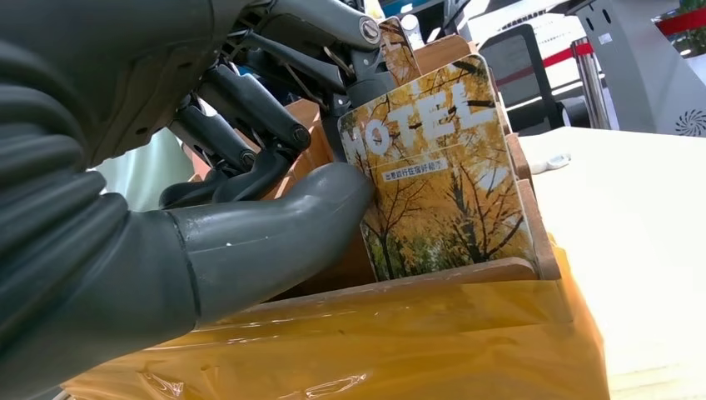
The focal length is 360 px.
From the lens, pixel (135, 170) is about 90.6 centimetres away.
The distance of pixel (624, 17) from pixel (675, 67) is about 22.7 centimetres.
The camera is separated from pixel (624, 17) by 115.3 centimetres.
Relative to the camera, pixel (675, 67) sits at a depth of 114.6 centimetres.
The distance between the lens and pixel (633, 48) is 116.3 centimetres.
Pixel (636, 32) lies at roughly 115.5 centimetres from the camera.
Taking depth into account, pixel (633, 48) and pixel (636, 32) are 5.1 centimetres apart.
